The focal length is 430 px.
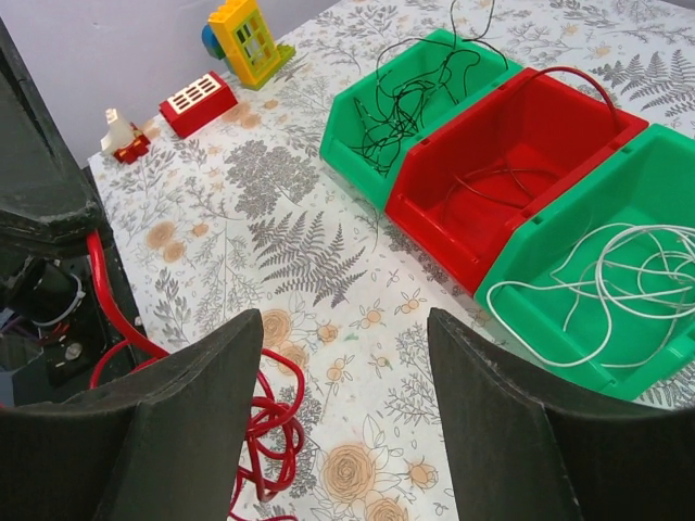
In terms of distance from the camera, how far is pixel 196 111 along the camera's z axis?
600 millimetres

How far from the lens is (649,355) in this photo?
30.2cm

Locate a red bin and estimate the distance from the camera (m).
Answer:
(434, 223), 0.359 m

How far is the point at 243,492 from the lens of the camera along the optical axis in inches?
12.95

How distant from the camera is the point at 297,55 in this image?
2.142ft

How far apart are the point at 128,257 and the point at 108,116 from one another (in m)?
0.225

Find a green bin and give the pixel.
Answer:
[339, 139]

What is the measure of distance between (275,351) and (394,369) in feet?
0.365

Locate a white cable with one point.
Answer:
[604,258]

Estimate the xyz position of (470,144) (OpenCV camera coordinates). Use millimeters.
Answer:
(113, -111, 391)

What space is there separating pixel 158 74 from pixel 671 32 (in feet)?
2.302

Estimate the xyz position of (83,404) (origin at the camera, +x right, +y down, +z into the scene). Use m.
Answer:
(-0.042, 0.022, 0.068)

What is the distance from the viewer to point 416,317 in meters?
0.369

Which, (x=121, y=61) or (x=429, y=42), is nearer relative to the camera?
(x=429, y=42)

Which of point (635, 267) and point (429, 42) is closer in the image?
point (635, 267)

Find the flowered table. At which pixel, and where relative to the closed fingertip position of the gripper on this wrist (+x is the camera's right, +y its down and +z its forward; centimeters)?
(326,250), offset (-2.1, -3.4, 28.6)

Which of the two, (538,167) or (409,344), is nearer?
(409,344)

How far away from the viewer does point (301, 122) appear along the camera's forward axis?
0.561m

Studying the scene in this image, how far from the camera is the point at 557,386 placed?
0.080 meters

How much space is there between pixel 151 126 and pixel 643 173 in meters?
0.645

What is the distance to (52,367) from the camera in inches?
17.47
